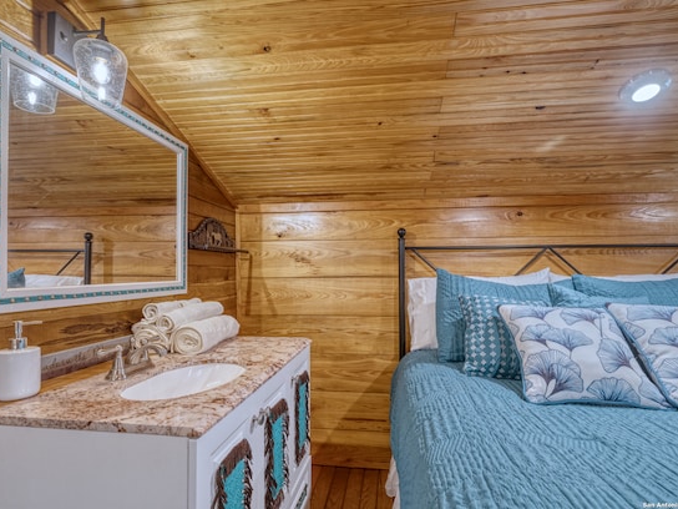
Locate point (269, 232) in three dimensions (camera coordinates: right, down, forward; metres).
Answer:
(-0.44, -0.14, 2.31)

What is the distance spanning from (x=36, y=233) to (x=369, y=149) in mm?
1394

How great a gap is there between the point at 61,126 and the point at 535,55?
1.68 metres

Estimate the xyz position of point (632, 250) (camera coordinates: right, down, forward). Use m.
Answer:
(1.68, -0.02, 2.04)

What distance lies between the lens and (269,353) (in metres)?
1.36

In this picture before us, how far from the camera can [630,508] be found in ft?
2.13

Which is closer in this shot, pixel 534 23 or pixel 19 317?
pixel 19 317

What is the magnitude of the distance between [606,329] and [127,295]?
69.4 inches

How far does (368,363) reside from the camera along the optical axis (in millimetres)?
2192

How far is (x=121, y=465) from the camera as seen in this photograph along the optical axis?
2.54 ft

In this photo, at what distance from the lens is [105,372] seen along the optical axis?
1.16 meters

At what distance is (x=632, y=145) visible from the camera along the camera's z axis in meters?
1.76

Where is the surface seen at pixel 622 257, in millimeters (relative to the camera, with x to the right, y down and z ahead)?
(1630, 18, 2041)

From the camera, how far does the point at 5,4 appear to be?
104cm

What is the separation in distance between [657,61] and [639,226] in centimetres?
101

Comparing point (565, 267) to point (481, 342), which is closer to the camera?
point (481, 342)

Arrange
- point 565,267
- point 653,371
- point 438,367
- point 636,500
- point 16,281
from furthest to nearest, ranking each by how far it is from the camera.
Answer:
point 565,267 → point 438,367 → point 653,371 → point 16,281 → point 636,500

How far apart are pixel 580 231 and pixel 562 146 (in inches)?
22.2

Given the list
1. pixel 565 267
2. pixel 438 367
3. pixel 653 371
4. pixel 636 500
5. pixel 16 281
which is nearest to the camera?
pixel 636 500

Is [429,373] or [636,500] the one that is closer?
[636,500]

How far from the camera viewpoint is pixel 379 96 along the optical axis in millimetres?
1562

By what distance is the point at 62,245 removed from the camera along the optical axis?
1150mm

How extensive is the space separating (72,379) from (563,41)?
1987mm
